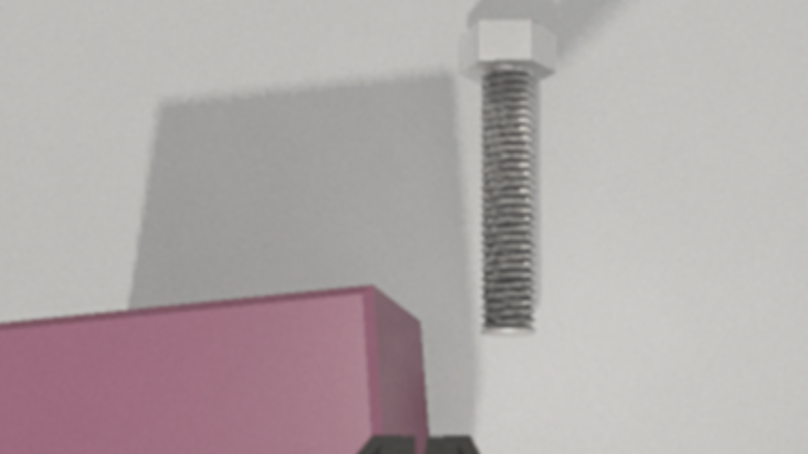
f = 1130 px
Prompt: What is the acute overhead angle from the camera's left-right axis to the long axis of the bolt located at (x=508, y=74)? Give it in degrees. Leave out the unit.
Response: 89

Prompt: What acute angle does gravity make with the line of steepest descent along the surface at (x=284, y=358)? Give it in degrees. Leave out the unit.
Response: 90

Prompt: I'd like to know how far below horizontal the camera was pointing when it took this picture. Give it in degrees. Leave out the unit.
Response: 77

